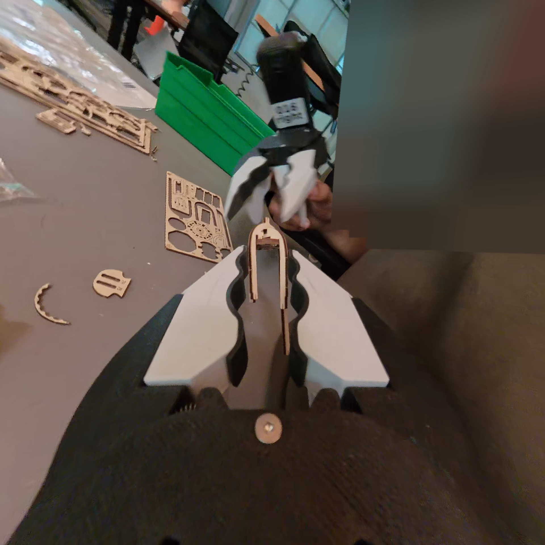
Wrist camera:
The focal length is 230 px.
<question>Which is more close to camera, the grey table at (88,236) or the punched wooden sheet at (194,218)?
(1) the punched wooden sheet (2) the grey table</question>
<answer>2</answer>
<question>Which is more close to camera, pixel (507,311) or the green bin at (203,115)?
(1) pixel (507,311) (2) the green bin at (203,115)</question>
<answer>1</answer>
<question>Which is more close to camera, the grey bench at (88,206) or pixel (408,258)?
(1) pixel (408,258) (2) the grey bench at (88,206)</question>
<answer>2</answer>
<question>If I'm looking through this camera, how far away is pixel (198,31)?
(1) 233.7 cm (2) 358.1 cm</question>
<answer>1</answer>
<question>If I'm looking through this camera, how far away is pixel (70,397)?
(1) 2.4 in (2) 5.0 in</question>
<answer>2</answer>
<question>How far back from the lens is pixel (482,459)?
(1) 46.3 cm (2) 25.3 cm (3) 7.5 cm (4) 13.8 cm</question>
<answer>4</answer>
